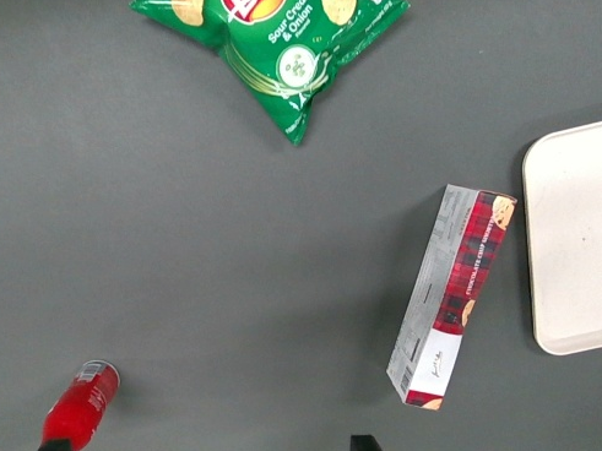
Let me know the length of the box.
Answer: 9.0 inches.
